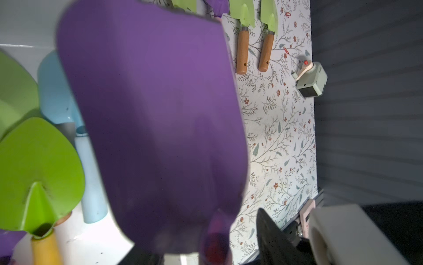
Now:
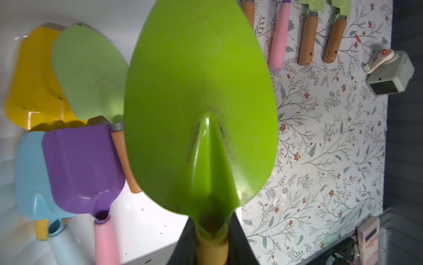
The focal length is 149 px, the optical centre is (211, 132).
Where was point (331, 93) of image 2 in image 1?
[268, 98]
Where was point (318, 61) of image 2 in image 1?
[254, 70]
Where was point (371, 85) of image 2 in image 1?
[299, 89]
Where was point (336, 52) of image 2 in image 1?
[267, 62]
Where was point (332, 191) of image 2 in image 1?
[276, 183]
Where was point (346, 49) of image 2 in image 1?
[277, 60]
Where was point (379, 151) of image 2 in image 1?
[311, 144]
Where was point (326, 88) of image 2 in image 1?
[263, 94]
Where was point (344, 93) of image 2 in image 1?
[279, 98]
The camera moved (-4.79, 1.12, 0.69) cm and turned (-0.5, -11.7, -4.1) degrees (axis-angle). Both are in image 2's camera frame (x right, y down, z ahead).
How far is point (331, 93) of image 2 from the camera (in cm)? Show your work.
Same point in image 1: (268, 98)
Lens distortion: small
With the camera's turn undone = (268, 98) rotated by (0.5, 11.7, 4.1) degrees = (309, 99)
Disparity in x = 309 - 331 = -22 px
Pixels from centre = 309 - 211 = 98 px
Depth = (focal length * move right - pixels from centre * move ahead) / disparity = (149 * (-4.79) - 98 * 0.69) / (-22) = (-713.71 - 67.62) / (-22) = -781.33 / (-22) = 35.5 cm
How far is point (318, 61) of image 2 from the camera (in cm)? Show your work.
Same point in image 1: (254, 70)
Lens distortion: small, but non-square pixels can throw off triangulation
Estimated depth ~ 32.4 cm
